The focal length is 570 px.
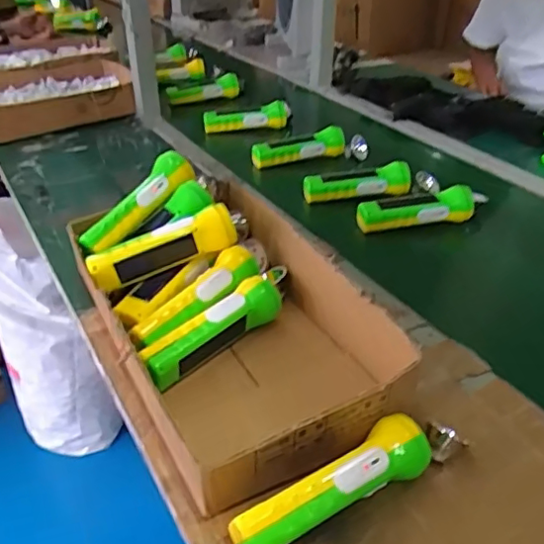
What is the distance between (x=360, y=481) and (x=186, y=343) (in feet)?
0.689

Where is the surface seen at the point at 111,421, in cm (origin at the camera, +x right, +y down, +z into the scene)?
(-37.1, 34.7, 131.1)

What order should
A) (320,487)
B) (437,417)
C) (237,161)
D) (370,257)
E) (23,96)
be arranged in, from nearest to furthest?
(320,487)
(437,417)
(370,257)
(23,96)
(237,161)

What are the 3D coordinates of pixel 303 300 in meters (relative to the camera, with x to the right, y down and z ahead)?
(0.036, 0.032, 0.649)

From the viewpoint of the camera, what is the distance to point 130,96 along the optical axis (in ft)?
3.776

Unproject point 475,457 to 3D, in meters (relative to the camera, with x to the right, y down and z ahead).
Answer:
(0.175, 0.160, 0.481)

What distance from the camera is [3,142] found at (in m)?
1.075

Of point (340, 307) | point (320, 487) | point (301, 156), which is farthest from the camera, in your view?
point (301, 156)

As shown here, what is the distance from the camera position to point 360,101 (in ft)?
4.258

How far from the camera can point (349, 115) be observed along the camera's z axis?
4.728 ft

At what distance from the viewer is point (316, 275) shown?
61.5 centimetres

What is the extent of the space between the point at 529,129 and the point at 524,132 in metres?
0.013

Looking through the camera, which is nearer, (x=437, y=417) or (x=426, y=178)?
(x=437, y=417)

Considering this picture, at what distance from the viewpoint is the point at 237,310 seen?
58.3cm

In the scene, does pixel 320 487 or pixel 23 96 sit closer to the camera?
pixel 320 487

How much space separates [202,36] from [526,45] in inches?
41.21

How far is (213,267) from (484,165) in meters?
0.688

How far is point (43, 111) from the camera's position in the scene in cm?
111.6

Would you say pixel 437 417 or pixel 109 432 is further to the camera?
pixel 109 432

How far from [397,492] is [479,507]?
6.5 centimetres

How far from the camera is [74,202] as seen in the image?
1.013 meters

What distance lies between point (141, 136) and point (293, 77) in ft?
1.850

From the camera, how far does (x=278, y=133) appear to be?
3.983 ft
